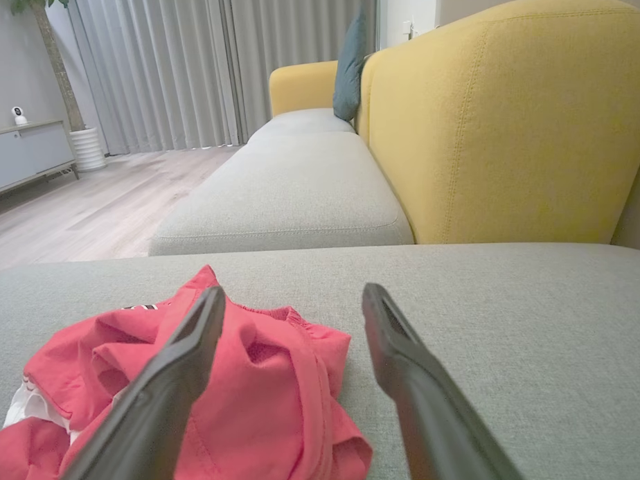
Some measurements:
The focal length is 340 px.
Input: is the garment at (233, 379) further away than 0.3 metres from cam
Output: No
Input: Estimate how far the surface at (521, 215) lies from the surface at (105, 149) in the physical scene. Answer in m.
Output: 4.399
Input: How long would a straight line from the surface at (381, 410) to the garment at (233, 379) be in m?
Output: 0.146
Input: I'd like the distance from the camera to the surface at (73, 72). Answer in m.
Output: 3.250
